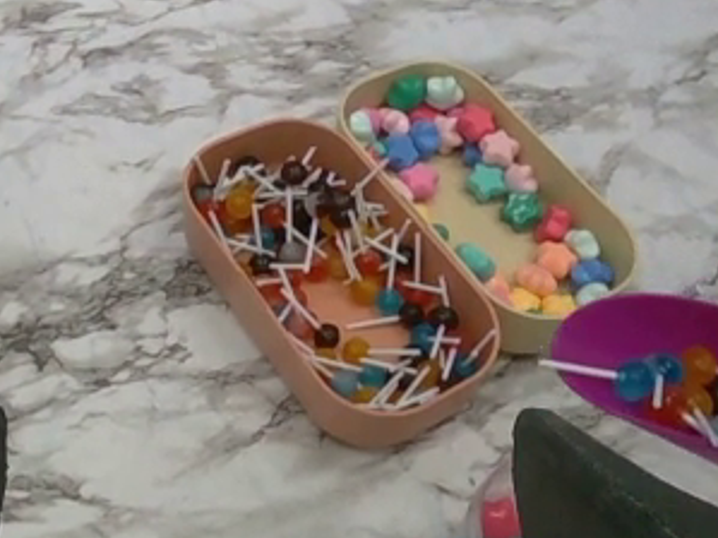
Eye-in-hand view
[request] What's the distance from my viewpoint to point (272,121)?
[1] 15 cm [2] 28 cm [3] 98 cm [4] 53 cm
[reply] [4]
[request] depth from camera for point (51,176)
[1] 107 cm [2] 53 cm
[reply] [2]
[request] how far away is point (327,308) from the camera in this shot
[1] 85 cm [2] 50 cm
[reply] [2]
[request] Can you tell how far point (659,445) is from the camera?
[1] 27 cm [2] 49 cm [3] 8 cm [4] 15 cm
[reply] [2]
